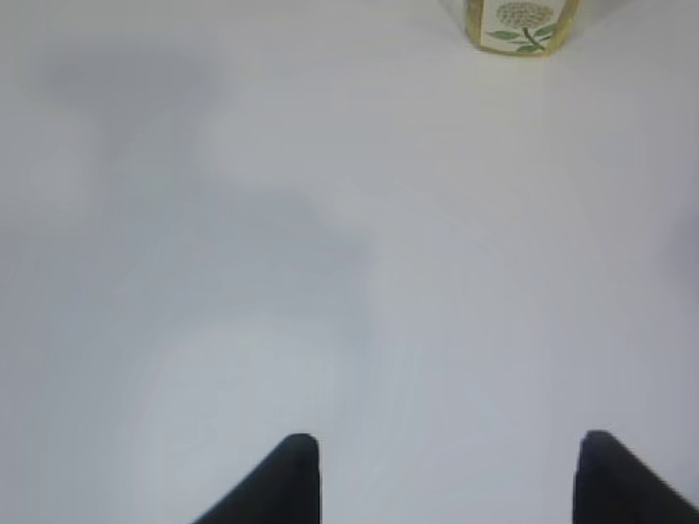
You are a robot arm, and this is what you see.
**Question:** Please check if the fingers are aligned to the bottle within 4.6 centimetres. (Y/N)
**Answer:** N

